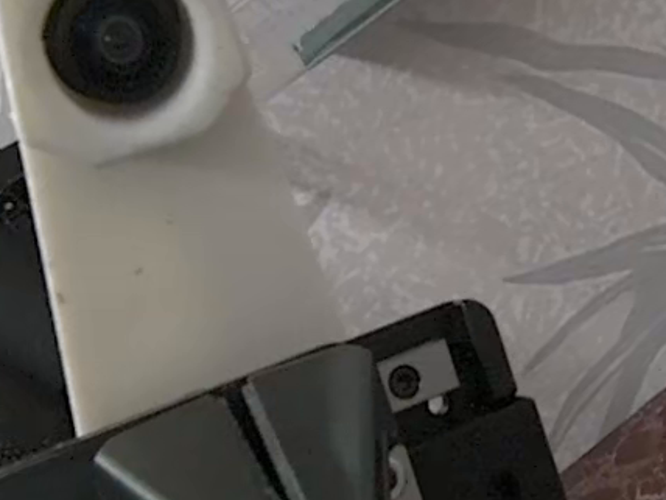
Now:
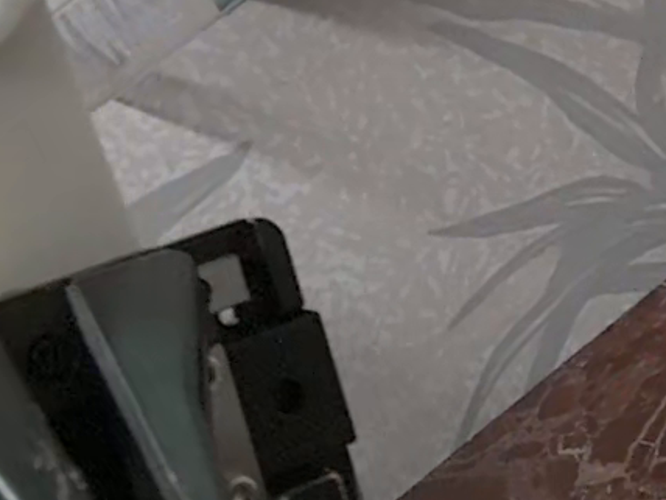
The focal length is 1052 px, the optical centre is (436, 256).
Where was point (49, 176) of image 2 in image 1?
moved
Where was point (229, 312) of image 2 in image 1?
moved
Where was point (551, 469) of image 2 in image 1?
out of view
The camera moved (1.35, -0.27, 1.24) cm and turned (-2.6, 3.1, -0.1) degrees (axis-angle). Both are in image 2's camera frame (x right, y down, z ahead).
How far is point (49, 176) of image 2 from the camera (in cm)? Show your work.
Match in image 1: it moved, so can't triangulate
Estimated depth ≈ 18.6 cm
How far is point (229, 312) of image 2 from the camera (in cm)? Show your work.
Match in image 1: it moved, so can't triangulate
Estimated depth ≈ 21.3 cm
